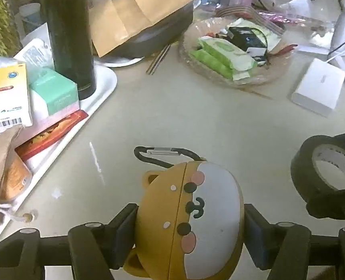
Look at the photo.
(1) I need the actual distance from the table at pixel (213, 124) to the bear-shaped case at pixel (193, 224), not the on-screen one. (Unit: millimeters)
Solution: 345
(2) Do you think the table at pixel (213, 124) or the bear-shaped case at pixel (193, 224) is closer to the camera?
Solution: bear-shaped case
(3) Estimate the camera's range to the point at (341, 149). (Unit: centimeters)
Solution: 22.0
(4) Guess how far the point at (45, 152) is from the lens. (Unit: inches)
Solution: 15.3
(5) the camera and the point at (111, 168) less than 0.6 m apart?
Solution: yes
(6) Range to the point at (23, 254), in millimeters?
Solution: 78
